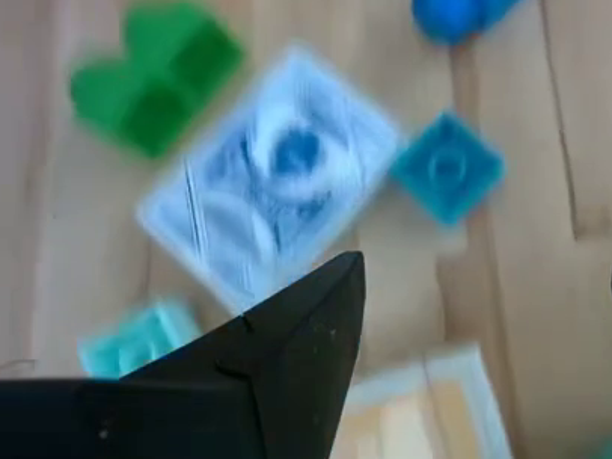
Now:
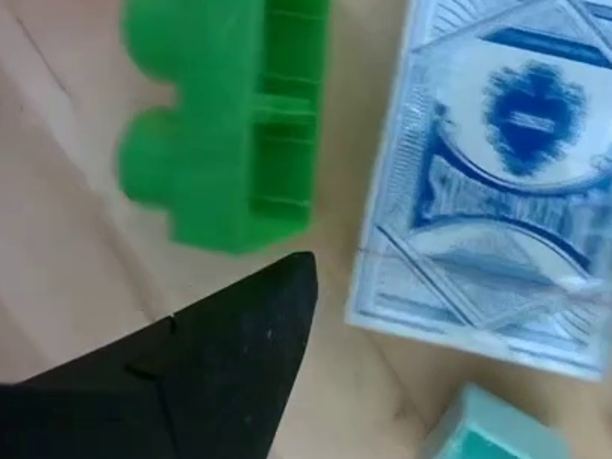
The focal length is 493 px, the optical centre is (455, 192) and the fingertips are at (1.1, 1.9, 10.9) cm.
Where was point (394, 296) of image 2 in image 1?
[170, 219]
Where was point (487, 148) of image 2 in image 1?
[265, 159]
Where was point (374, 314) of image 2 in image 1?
[155, 226]
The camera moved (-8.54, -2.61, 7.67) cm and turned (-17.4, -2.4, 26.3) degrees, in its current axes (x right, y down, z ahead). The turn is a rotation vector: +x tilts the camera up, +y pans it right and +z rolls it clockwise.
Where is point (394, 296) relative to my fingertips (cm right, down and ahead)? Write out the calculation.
In image 1: (170, 219)
Lens distortion: small
Corrected for the turn = (170, 219) rotated by (17.4, 2.4, -26.3) degrees = (205, 191)
Disparity in x = 205 - 394 = -189 px
Pixels from centre = 205 - 455 = -250 px
Depth = (focal length * move right - pixels from centre * move ahead) / disparity = (493 * (-8.54) - (-250) * 7.67) / (-189) = (-4210.22 - (-1917.5)) / (-189) = -2292.72 / (-189) = 12.1 cm
Right of the camera = (x - centre x) * depth / focal length = (394 - 455) * 12.1 / 493 = -1.5 cm
Down from the camera = (y - centre y) * depth / focal length = (296 - 192) * 12.1 / 493 = 2.6 cm
Offset = (right, down, depth) - fingertips = (-1.5, 2.6, 12.1) - (1.1, 1.9, 10.9) = (-2.6, 0.7, 1.2) cm
Between the fingers? maybe
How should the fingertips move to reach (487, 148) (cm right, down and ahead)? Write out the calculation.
In image 1: (265, 159)
Lens distortion: small
Corrected for the turn = (265, 159) rotated by (17.4, 2.4, -26.3) degrees = (252, 97)
Disparity in x = 252 - 487 = -235 px
Pixels from centre = 252 - 455 = -203 px
Depth = (focal length * move right - pixels from centre * move ahead) / disparity = (493 * (-8.54) - (-203) * 7.67) / (-235) = (-4210.22 - (-1557.01)) / (-235) = -2653.21 / (-235) = 11.3 cm
Right of the camera = (x - centre x) * depth / focal length = (487 - 455) * 11.3 / 493 = 0.7 cm
Down from the camera = (y - centre y) * depth / focal length = (148 - 192) * 11.3 / 493 = -1.0 cm
Offset = (right, down, depth) - fingertips = (0.7, -1.0, 11.3) - (1.1, 1.9, 10.9) = (-0.4, -2.9, 0.4) cm
Between the fingers? no
